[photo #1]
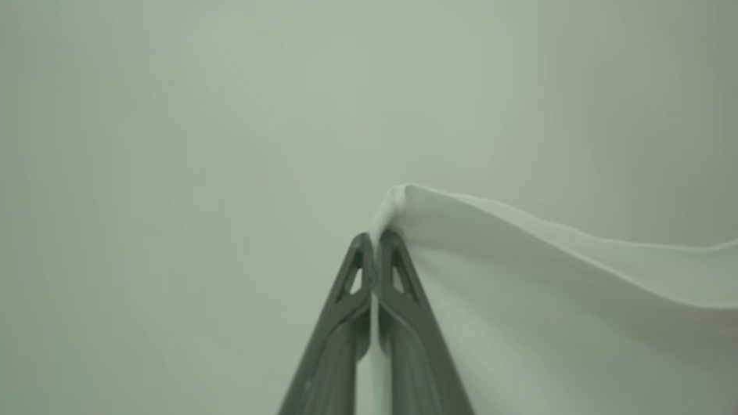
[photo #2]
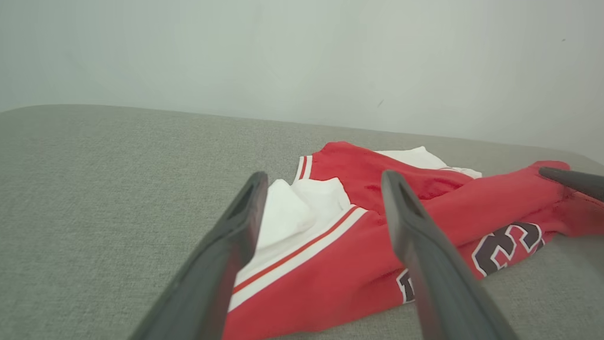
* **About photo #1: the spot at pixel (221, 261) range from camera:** 43 cm
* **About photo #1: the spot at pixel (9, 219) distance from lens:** 39 cm
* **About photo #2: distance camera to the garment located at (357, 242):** 22 cm
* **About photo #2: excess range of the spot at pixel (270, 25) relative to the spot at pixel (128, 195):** 26 cm
